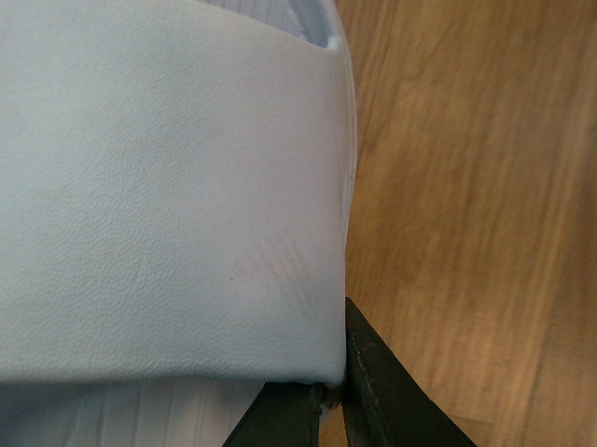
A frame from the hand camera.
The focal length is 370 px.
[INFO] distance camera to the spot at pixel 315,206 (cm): 7.4
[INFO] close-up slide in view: Yes.
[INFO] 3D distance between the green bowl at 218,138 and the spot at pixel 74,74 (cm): Can't see any green bowl.
